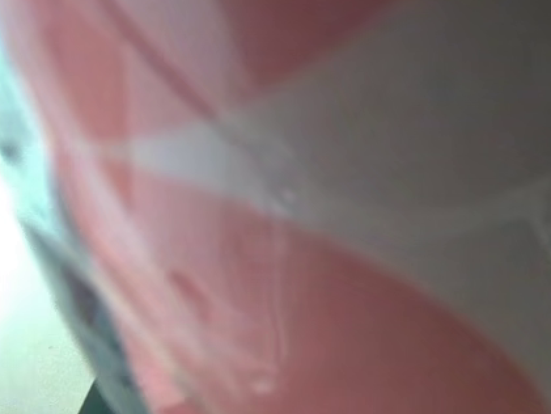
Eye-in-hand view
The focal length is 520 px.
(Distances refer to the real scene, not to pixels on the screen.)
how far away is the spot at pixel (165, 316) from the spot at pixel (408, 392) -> approx. 4 cm
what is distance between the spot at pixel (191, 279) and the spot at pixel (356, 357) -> approx. 3 cm
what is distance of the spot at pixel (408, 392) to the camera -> approx. 6 cm
